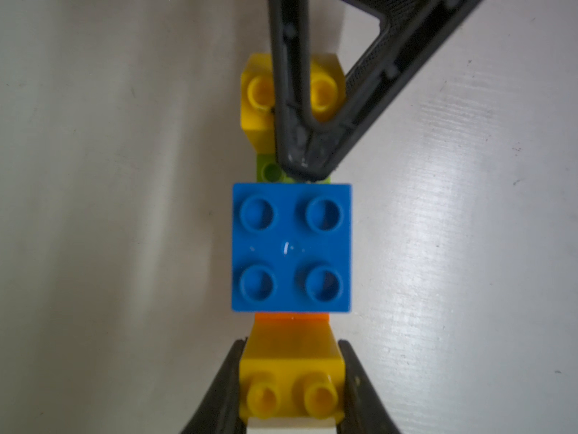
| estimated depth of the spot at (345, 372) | 2.9 inches |
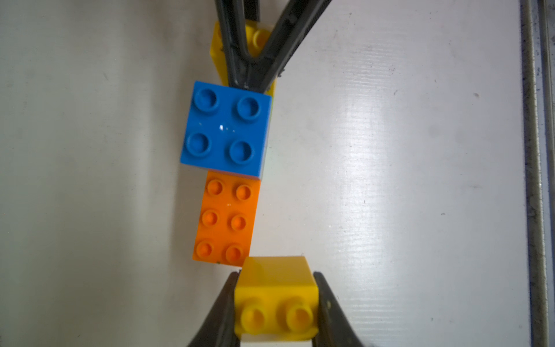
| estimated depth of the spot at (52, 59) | 6.4 inches |
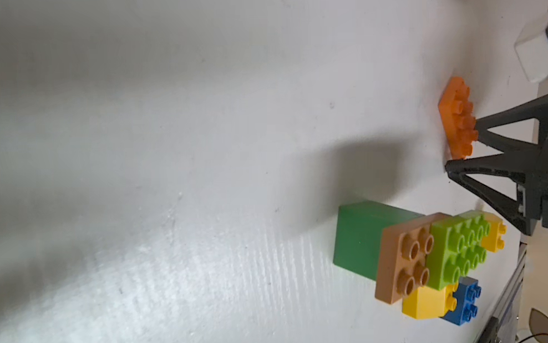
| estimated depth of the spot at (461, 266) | 7.0 inches |
